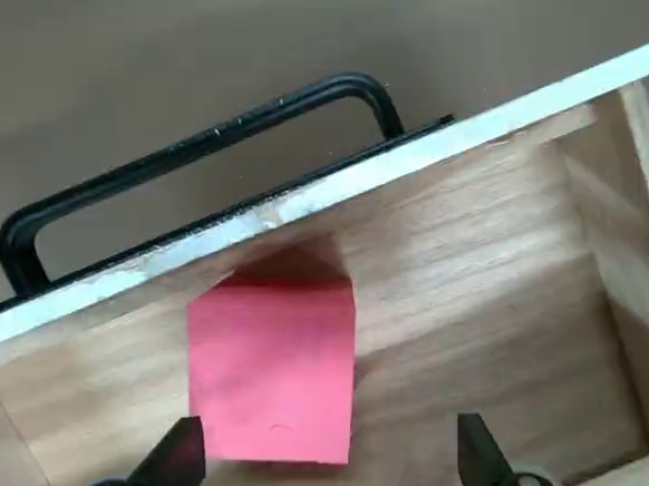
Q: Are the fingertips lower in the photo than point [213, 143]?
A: yes
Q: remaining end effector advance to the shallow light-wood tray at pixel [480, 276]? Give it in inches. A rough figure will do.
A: 2 inches
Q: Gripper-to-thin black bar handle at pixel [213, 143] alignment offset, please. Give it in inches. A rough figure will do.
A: 2 inches to the left, 4 inches up
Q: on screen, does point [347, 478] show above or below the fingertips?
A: below
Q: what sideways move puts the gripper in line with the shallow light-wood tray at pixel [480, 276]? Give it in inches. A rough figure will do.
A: 3 inches to the right
